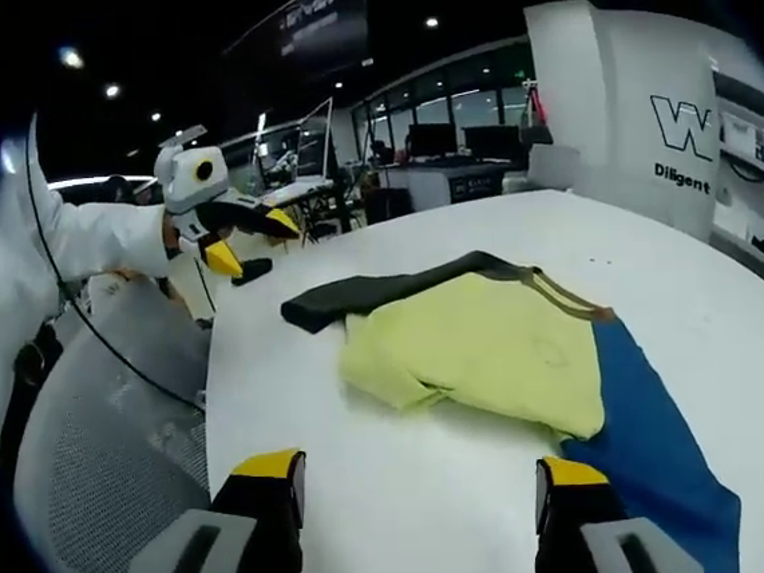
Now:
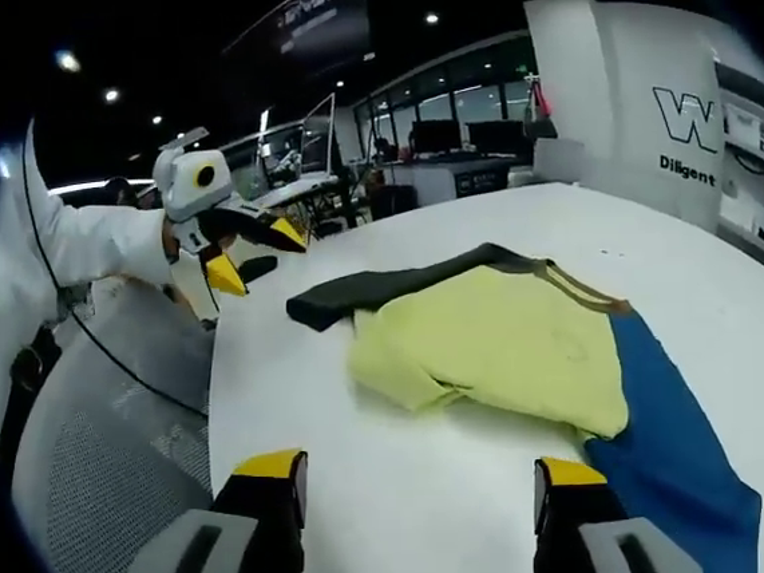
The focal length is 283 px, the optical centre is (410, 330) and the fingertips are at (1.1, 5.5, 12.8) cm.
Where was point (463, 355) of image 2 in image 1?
[447, 359]
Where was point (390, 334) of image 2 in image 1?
[379, 338]
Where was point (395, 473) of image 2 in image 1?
[383, 469]
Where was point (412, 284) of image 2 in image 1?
[402, 290]
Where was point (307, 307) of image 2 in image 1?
[300, 310]
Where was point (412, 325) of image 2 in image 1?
[401, 331]
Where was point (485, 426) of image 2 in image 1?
[466, 426]
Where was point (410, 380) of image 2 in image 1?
[397, 381]
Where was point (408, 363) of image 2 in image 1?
[396, 367]
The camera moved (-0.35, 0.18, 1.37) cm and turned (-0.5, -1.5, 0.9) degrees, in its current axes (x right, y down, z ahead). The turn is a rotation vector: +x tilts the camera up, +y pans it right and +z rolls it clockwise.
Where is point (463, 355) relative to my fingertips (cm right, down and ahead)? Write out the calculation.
Match in image 1: (447, 359)
Lens distortion: small
Corrected for the turn = (447, 359) rotated by (0.5, 1.5, -0.9) degrees = (455, 356)
Parallax in x = 455 - 463 = -8 px, too small to triangulate
Estimated depth ~ 20.2 cm
Right of the camera = (x - centre x) * depth / focal length = (463 - 410) * 20.2 / 283 = 3.8 cm
Down from the camera = (y - centre y) * depth / focal length = (355 - 330) * 20.2 / 283 = 1.8 cm
Offset = (right, down, depth) - fingertips = (3.8, 1.8, 20.2) - (1.1, 5.5, 12.8) = (2.7, -3.7, 7.4) cm
Between the fingers? no
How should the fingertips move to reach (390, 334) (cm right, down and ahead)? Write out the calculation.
Match in image 1: (379, 338)
Lens distortion: small
Corrected for the turn = (379, 338) rotated by (0.5, 1.5, -0.9) degrees = (387, 336)
Parallax in x = 387 - 390 = -3 px, too small to triangulate
Estimated depth ~ 20.6 cm
Right of the camera = (x - centre x) * depth / focal length = (390 - 410) * 20.6 / 283 = -1.5 cm
Down from the camera = (y - centre y) * depth / focal length = (334 - 330) * 20.6 / 283 = 0.3 cm
Offset = (right, down, depth) - fingertips = (-1.5, 0.3, 20.6) - (1.1, 5.5, 12.8) = (-2.6, -5.2, 7.8) cm
Between the fingers? no
